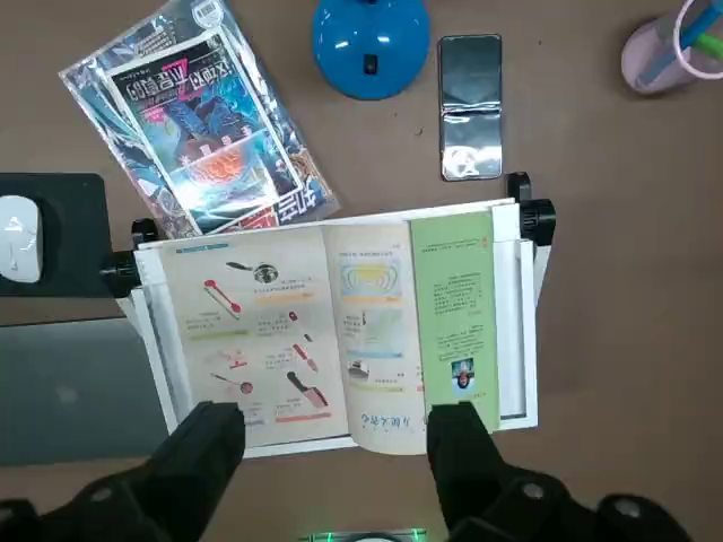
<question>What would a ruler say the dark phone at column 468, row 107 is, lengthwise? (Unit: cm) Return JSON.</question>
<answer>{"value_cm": 16.8}</answer>
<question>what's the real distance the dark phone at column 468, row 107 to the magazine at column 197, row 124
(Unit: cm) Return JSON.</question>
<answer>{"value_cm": 32.4}</answer>
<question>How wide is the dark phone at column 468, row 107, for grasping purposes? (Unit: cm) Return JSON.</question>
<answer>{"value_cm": 7.6}</answer>
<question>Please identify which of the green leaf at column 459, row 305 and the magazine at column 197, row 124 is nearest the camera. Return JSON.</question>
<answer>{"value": "green leaf"}</answer>
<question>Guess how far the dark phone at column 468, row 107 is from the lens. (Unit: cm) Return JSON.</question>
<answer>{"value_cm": 52.9}</answer>
